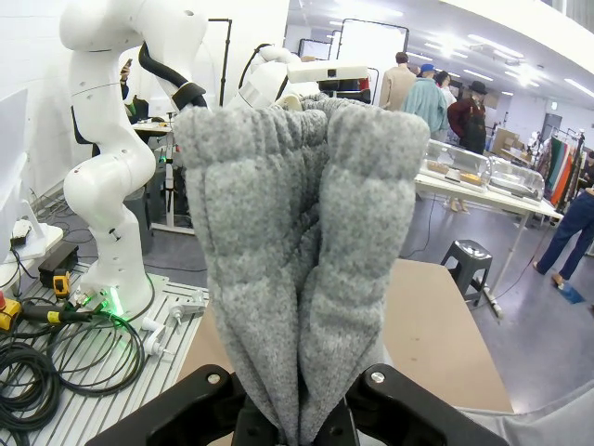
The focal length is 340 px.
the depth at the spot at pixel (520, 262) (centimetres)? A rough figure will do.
roughly 284 centimetres
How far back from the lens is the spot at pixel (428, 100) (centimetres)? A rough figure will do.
roughly 343 centimetres
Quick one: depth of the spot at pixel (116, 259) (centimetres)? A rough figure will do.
roughly 67 centimetres
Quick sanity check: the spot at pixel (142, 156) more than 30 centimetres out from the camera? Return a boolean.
true
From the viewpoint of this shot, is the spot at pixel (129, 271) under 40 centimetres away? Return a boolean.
false
